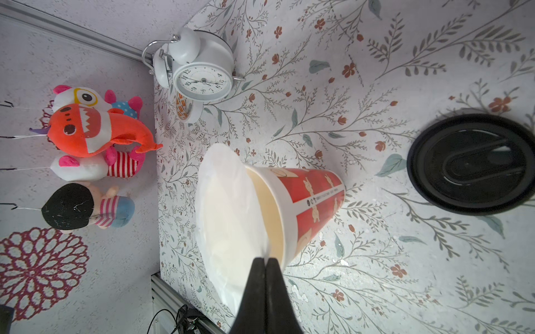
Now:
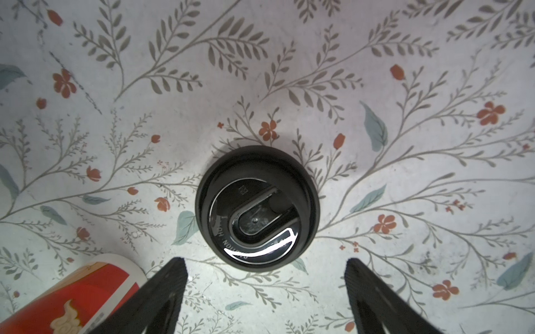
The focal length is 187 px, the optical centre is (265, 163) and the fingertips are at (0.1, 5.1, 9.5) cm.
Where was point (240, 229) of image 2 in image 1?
[449, 169]
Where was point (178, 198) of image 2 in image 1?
[394, 144]
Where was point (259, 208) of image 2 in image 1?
[476, 157]
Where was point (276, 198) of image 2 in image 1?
[499, 151]
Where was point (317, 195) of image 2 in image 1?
out of view
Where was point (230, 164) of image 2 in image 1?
[453, 123]
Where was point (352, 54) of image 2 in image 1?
out of view
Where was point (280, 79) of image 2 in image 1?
[528, 66]
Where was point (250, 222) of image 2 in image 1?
[461, 166]
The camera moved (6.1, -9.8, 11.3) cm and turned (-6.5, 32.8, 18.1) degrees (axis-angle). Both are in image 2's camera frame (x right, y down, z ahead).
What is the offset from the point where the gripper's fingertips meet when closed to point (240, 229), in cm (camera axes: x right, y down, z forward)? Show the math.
Same point in image 1: (449, 169)
Lens distortion: small
Without the rotation = (449, 169) rotated by (6.5, -32.8, -18.1) degrees = (298, 120)
Disparity in y = 120 − 229 = -109 px
Pixels from centre = 120 − 163 = -43 px
Depth = (focal length × move down − pixels from centre × move ahead) / disparity = (187 × (-9.8) − (-43) × 11.3) / (-109) = (-1832.6 − (-485.9)) / (-109) = -1346.7 / (-109) = 12.4 cm
Right of the camera ≈ -1.7 cm
Down from the camera ≈ 4.0 cm
From the fingertips = (right, down, depth) − fingertips = (-1.7, 4.0, 12.4) − (0.1, 5.1, 9.5) = (-1.8, -1.1, 2.9) cm
If I closed now, would that point be between the fingertips? no
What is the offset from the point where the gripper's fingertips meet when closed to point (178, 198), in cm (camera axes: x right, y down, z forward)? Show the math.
Same point in image 1: (394, 144)
Lens distortion: small
Without the rotation = (394, 144) rotated by (6.5, -32.8, -18.1) degrees = (261, 109)
Disparity in y = 109 − 198 = -89 px
Pixels from centre = 109 − 163 = -54 px
Depth = (focal length × move down − pixels from centre × move ahead) / disparity = (187 × (-9.8) − (-54) × 11.3) / (-89) = (-1832.6 − (-610.2)) / (-89) = -1222.4 / (-89) = 13.7 cm
Right of the camera ≈ -6.4 cm
Down from the camera ≈ 2.4 cm
From the fingertips = (right, down, depth) − fingertips = (-6.4, 2.4, 13.7) − (0.1, 5.1, 9.5) = (-6.5, -2.7, 4.2) cm
If I closed now, would that point be between the fingertips? no
